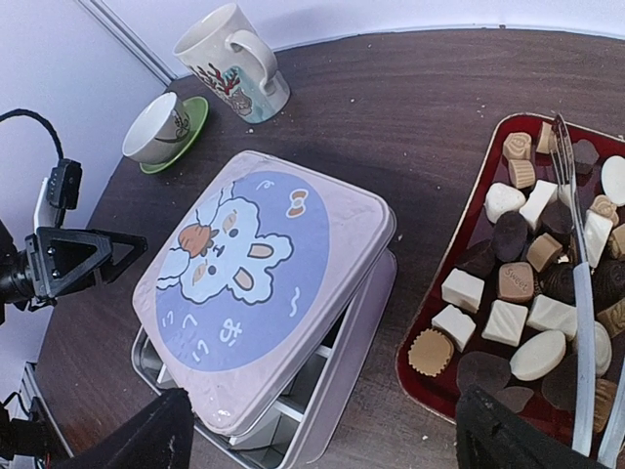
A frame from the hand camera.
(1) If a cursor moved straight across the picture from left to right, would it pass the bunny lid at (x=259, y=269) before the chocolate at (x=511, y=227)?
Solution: Yes.
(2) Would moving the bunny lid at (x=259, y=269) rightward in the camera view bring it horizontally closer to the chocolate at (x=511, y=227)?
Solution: Yes.
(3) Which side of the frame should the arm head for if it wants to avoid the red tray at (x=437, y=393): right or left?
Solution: Left.
